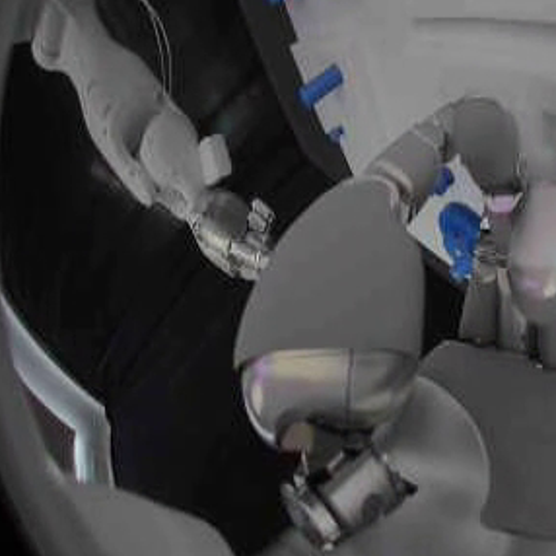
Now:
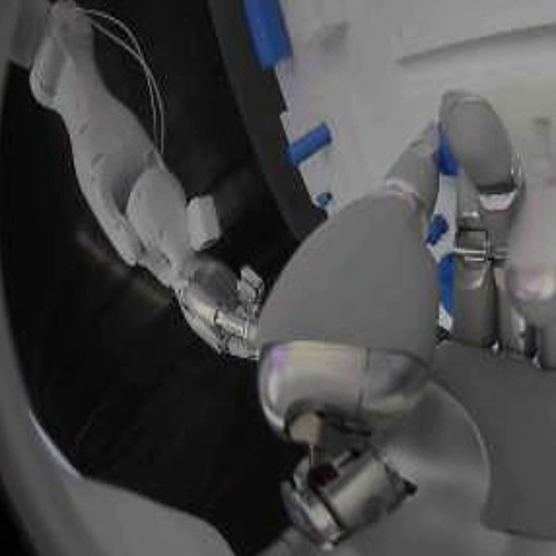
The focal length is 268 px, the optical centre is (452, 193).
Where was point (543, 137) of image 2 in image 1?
[553, 131]
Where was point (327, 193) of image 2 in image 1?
[340, 128]
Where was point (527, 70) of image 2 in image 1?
[545, 61]
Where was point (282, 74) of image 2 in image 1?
[292, 6]
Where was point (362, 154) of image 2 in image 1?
[375, 99]
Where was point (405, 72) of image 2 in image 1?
[420, 33]
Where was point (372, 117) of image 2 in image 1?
[385, 68]
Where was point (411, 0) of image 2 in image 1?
out of view
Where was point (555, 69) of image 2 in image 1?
out of view
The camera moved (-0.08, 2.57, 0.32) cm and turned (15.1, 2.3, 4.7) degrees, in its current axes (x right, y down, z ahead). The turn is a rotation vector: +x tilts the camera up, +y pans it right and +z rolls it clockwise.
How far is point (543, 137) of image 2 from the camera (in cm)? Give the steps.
Match in image 1: (553, 131)
Lens distortion: too large to triangulate
Depth ≈ 11.7 cm
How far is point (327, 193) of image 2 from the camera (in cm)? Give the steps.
Match in image 1: (340, 128)
Lens distortion: too large to triangulate
Depth ≈ 26.5 cm
